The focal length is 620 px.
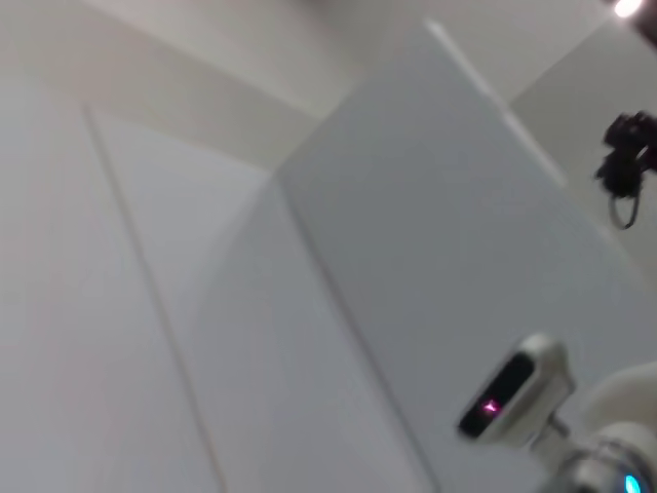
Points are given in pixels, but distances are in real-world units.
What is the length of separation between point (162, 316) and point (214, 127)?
476 mm

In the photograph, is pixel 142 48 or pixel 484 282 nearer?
pixel 484 282

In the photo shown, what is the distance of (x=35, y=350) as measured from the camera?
547mm

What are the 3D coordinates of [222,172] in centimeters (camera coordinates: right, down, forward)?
(-15.7, -12.2, 98.8)

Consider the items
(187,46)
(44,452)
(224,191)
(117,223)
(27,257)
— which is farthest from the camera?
(187,46)

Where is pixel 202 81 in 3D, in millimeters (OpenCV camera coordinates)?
(-219, -309, 1156)

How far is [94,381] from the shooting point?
1.877 feet

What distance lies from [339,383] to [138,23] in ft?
2.424

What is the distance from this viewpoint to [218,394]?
0.672m

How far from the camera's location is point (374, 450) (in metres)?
0.802

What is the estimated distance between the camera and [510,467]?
808mm

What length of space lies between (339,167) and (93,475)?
670 mm

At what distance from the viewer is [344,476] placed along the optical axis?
73.3cm

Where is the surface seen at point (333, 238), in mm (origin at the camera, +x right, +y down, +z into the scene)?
(19, -18, 1043)

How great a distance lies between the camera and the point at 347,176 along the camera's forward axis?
1.048 meters

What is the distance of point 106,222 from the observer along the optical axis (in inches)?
28.24

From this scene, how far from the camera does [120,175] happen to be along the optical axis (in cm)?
79.4

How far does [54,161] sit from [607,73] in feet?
4.708

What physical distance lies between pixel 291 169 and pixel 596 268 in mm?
545

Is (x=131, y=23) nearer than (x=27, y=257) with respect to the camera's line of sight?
No

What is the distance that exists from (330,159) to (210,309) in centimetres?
42.0

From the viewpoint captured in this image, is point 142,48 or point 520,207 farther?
point 142,48

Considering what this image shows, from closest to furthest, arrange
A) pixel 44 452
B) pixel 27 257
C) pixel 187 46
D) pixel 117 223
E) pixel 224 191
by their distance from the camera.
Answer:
pixel 44 452
pixel 27 257
pixel 117 223
pixel 224 191
pixel 187 46
